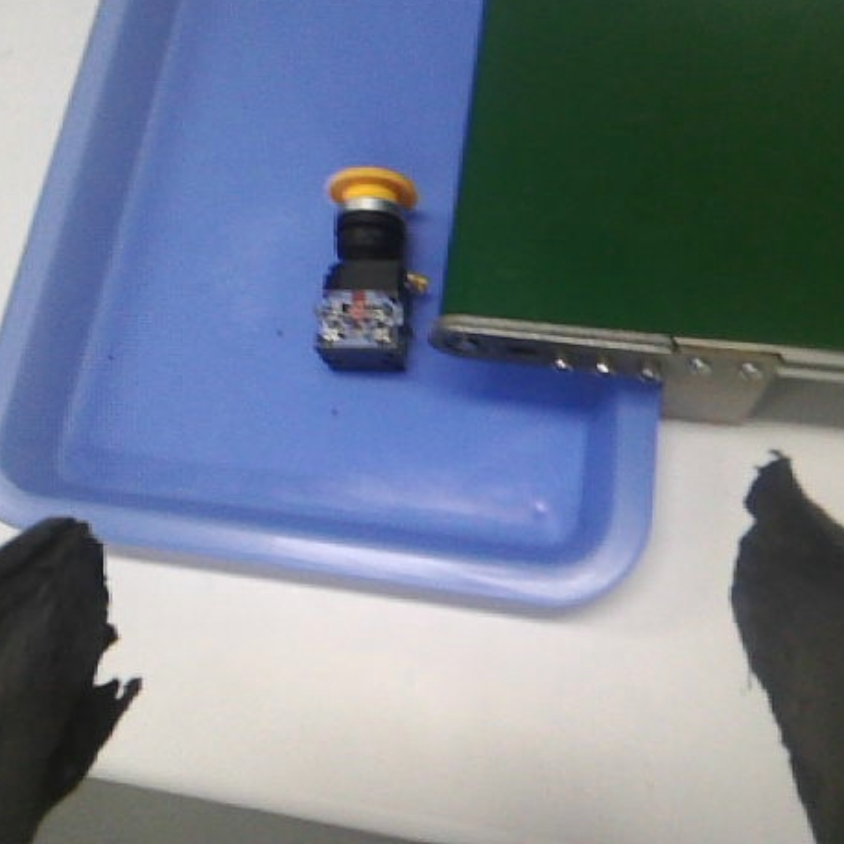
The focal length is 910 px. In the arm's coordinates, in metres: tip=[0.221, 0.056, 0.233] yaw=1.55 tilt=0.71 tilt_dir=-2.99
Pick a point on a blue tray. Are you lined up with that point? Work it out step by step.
Blue tray: at (163, 406)
Spot straight below the gripper: (486, 665)
Gap right in the picture ≈ -0.135 m
Gap up in the picture ≈ 0.100 m
Picture right, in the arm's axes = (cos(yaw), sin(yaw)) = (cos(1.55), sin(1.55)) = (0.021, 1.000)
Picture up, in the arm's axes = (-sin(yaw), cos(yaw)) = (-1.000, 0.021)
Move = gap right × picture right + gap up × picture up = -0.135 × (0.021, 1.000) + 0.100 × (-1.000, 0.021) = (-0.103, -0.133) m
Target = tip + move = (0.221, 0.056) + (-0.103, -0.133) = (0.118, -0.077) m
Distance to move = √((-0.103)² + (-0.133)²) = 0.168 m
Lined up (within 0.02 m)? 0.168 ≥ 0.02, so no
